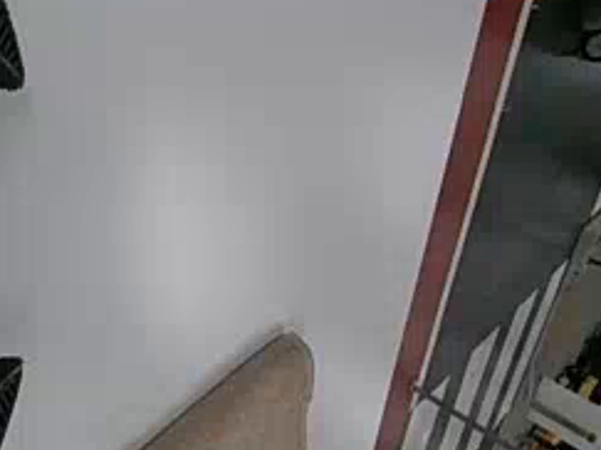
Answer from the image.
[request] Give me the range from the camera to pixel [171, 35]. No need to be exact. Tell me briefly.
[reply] About 254 millimeters from the camera.
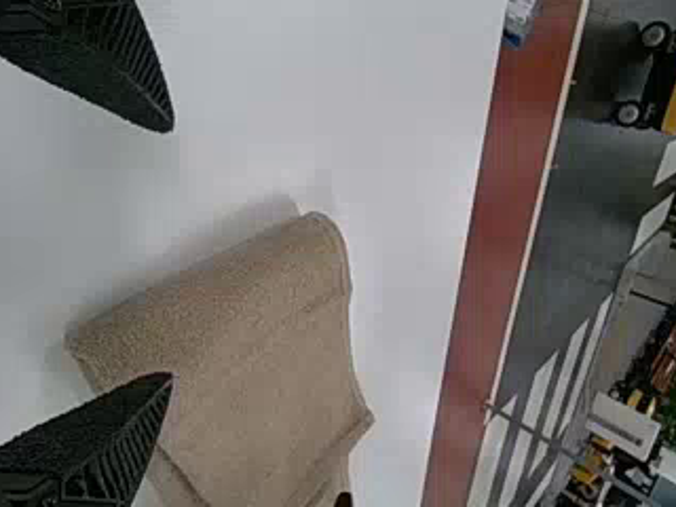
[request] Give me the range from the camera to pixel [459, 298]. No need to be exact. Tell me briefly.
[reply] About 2550 millimeters from the camera.
